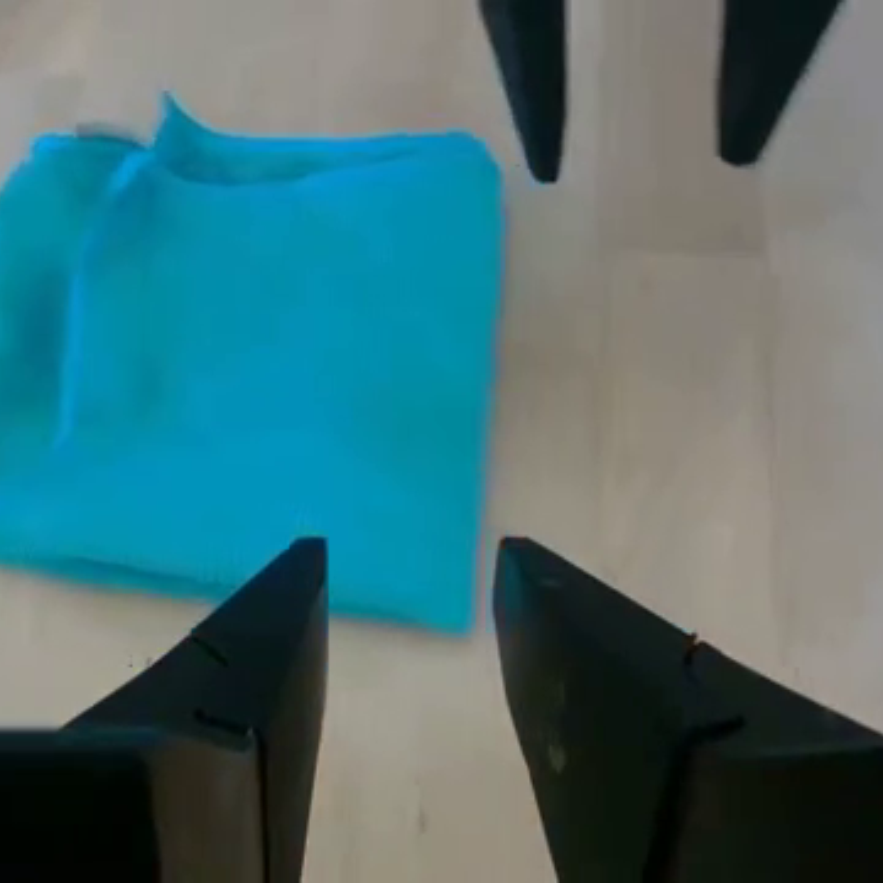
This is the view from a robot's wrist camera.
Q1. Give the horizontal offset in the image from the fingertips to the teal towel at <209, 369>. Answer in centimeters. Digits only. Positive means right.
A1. -4.8

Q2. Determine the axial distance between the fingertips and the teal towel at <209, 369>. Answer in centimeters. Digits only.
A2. 13.3

